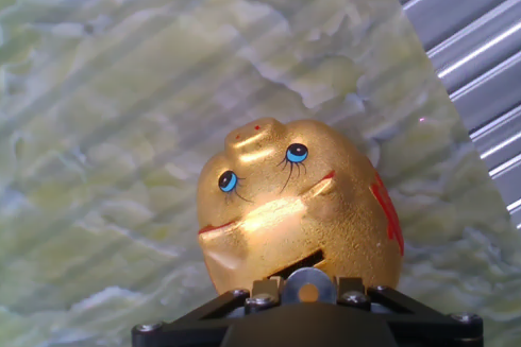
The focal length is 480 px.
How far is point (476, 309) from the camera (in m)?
0.447
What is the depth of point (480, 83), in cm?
36.2
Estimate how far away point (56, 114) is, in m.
0.341
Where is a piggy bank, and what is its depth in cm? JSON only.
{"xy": [296, 209], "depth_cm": 26.5}
